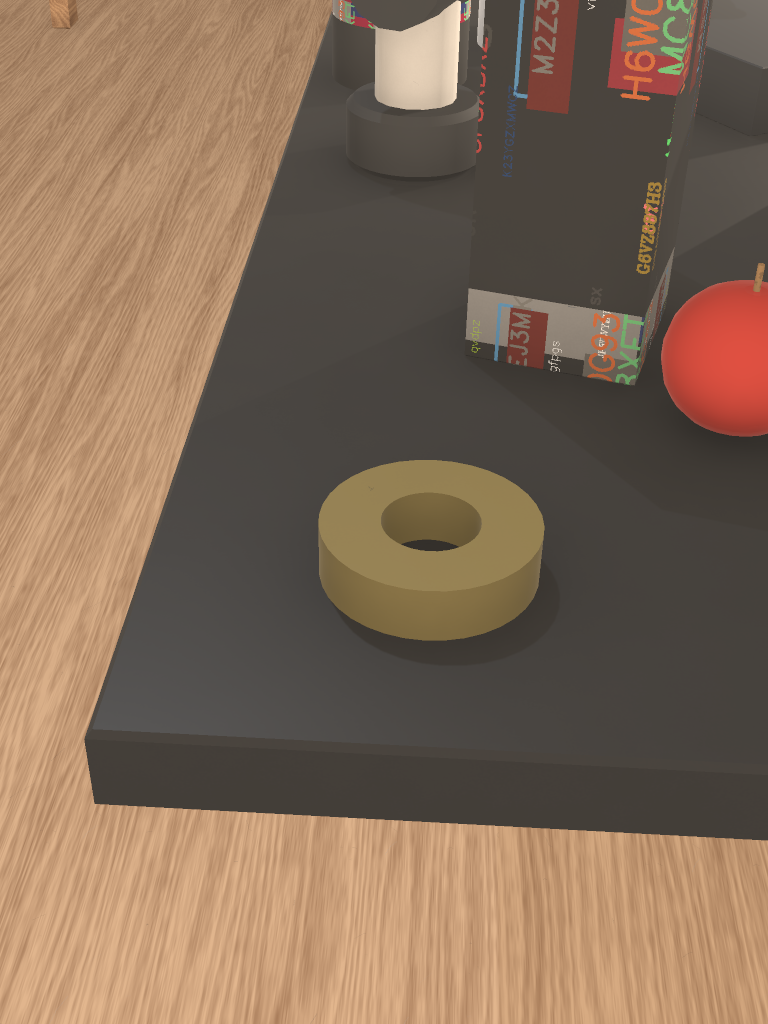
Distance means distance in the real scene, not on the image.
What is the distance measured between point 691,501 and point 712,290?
3.18 inches

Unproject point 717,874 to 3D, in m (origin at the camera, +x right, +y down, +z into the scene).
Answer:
(0.319, 0.347, 1.258)

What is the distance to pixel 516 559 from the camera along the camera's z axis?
0.399 meters

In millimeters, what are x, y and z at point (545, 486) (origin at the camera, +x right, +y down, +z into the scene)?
(57, -9, 467)

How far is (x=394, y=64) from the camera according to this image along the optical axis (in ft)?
2.247

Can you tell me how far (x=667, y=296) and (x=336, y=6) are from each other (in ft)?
1.148

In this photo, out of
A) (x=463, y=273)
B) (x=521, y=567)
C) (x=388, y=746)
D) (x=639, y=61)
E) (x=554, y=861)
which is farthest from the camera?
(x=554, y=861)

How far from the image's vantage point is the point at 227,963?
1167 millimetres

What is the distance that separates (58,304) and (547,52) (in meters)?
1.875

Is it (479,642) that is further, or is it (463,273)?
(463,273)

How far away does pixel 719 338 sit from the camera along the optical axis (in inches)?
18.27

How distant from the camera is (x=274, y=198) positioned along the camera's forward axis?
0.682m

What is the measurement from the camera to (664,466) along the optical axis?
0.479 metres

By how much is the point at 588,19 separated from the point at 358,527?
0.197 metres

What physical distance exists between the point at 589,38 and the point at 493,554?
0.191m

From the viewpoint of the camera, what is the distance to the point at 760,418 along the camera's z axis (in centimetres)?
47.1

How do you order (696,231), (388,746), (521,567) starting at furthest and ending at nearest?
(696,231)
(521,567)
(388,746)

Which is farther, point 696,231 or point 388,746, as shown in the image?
point 696,231

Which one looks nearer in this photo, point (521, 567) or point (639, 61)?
point (521, 567)

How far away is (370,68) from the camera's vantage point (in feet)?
2.684

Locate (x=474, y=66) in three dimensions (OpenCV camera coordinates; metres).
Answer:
(0.061, -0.298, 0.878)

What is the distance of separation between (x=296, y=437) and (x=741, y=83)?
0.428 metres

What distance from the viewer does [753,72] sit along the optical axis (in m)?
0.756
